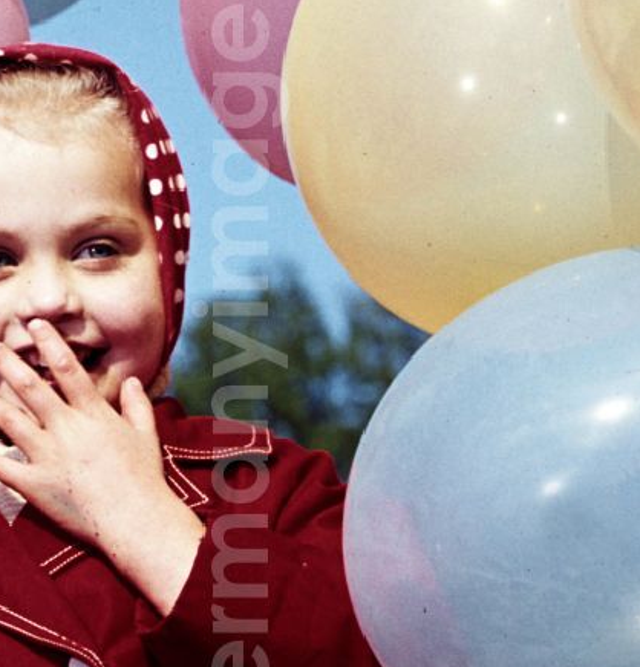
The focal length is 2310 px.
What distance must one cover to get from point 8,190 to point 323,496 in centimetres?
40

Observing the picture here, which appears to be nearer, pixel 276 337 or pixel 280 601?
pixel 280 601

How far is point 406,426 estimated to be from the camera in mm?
1736

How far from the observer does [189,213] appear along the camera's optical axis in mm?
2208

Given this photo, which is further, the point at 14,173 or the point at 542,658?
the point at 14,173

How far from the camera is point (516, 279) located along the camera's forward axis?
78.1 inches

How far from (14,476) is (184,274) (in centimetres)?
30

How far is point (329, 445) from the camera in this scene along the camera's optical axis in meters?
11.2

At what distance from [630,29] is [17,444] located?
0.67 metres

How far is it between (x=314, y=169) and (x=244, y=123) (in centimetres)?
41

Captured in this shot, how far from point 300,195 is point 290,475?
10.2 inches

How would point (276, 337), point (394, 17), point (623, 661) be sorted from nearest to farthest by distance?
point (623, 661) → point (394, 17) → point (276, 337)

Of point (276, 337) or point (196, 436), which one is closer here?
point (196, 436)

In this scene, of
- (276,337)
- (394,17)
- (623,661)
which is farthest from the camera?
(276,337)

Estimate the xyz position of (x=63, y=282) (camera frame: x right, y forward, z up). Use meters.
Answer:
(-0.23, 2.07, 0.05)

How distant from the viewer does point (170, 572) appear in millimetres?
1930

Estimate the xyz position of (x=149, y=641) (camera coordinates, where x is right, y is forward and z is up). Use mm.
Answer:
(-142, 1916, -258)

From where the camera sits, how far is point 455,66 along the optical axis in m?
1.94

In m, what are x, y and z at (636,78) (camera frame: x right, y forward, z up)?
(0.24, 1.73, 0.19)

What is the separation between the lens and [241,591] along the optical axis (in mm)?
1905

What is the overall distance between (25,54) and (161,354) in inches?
12.4

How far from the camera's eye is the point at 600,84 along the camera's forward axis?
5.83 feet

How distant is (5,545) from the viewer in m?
2.05
